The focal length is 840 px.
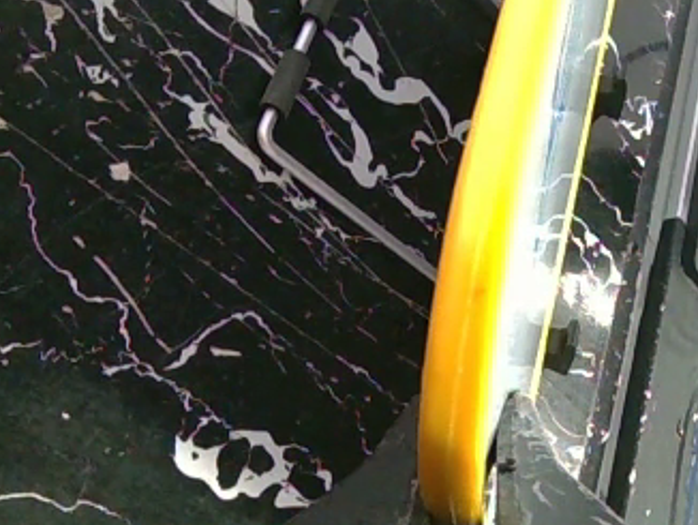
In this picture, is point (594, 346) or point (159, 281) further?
point (594, 346)

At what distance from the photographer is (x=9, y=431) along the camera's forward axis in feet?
0.769

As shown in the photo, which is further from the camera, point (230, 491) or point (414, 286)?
point (414, 286)

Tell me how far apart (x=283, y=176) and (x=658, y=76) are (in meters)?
0.320

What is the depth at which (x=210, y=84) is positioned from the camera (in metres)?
0.296

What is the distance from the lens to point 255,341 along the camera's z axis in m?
0.289

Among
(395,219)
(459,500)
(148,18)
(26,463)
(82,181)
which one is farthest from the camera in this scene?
(395,219)

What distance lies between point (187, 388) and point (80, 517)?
1.92 inches

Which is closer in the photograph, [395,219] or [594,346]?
[395,219]

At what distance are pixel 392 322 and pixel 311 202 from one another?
0.188 ft

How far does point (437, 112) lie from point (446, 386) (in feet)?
0.964

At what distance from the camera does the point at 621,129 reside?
477 millimetres

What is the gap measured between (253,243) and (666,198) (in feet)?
1.011

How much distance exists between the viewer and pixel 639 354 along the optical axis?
0.453 meters

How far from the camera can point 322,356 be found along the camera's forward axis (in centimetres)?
30.6

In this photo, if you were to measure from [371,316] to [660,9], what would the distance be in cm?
34.8

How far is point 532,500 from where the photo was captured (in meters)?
0.095

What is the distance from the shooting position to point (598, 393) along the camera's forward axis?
41.8 cm

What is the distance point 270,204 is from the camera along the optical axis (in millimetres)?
304

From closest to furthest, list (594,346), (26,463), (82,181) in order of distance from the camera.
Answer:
1. (26,463)
2. (82,181)
3. (594,346)

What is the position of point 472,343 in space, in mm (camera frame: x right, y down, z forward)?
(13, 9, 88)

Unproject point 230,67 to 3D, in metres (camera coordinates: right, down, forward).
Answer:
(-0.040, -0.067, 0.303)

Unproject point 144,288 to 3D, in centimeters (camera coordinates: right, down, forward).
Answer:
(-6.1, 0.8, 26.7)
